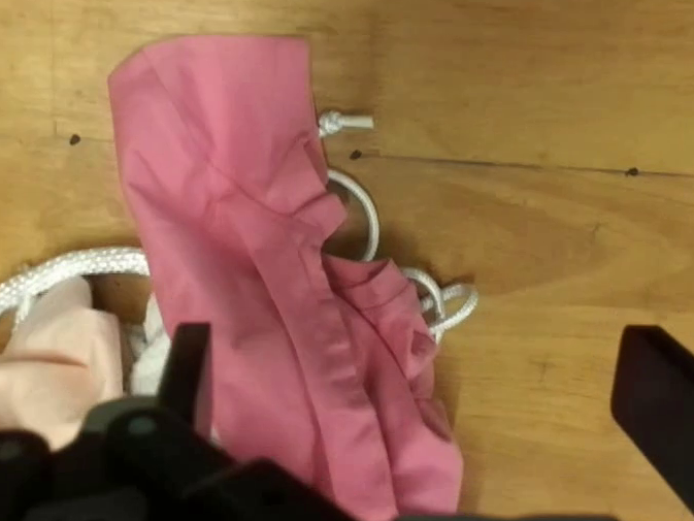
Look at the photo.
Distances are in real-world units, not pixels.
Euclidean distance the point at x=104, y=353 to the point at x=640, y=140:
29.2 centimeters
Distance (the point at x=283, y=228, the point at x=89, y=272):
11.5 centimeters
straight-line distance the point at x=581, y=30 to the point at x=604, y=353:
17.8 centimeters
